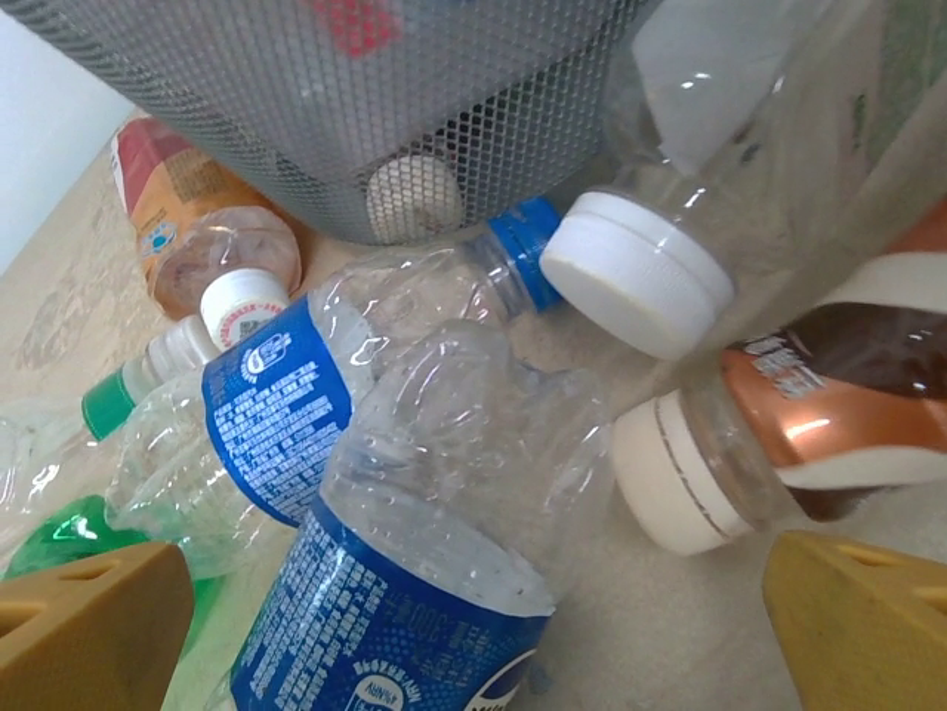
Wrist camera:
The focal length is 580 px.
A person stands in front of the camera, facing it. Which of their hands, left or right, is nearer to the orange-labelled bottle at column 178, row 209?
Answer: right
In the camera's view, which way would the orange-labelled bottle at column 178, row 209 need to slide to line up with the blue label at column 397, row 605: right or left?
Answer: right
